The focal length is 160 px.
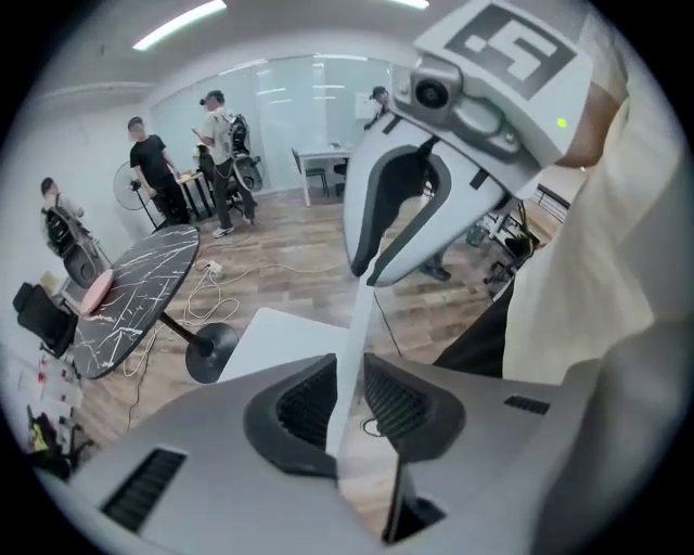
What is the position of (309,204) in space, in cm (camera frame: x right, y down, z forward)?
(-57.6, -107.4, 229.0)

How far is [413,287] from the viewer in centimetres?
127.2

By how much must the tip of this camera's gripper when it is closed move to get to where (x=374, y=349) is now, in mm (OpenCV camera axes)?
(153, 397, 834)

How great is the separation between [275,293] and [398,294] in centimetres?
95.1

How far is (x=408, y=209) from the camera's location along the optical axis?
2.288 meters

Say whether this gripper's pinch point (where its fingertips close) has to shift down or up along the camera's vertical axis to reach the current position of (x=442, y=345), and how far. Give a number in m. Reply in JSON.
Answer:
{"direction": "down", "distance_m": 0.408}

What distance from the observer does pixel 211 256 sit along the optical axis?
150.3cm

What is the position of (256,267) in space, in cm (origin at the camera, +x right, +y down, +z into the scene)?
(-84.8, -8.3, 139.5)

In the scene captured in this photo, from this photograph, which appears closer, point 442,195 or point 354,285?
point 442,195

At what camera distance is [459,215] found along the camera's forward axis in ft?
0.290

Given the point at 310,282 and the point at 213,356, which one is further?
the point at 310,282

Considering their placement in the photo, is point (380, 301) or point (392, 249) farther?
point (380, 301)

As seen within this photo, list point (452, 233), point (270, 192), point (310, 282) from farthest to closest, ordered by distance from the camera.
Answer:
point (270, 192)
point (310, 282)
point (452, 233)

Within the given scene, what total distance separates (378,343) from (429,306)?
1.652 ft

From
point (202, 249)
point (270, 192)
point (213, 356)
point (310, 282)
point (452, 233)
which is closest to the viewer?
point (452, 233)

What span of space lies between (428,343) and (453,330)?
0.240 metres

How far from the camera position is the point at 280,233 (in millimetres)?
1779

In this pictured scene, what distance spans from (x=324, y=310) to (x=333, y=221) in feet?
4.098

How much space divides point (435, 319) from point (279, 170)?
3.250 m

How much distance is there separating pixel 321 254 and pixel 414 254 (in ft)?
4.862

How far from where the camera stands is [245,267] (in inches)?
55.00

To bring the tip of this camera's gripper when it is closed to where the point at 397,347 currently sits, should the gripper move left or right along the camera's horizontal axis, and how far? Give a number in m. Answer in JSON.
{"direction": "right", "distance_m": 0.299}

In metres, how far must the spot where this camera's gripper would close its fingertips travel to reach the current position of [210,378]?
1.167

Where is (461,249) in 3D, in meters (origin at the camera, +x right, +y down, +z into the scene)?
(1.304, -0.304, 1.657)

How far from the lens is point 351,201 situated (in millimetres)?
98

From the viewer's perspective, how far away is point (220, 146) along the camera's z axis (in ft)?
3.800

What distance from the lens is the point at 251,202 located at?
1786mm
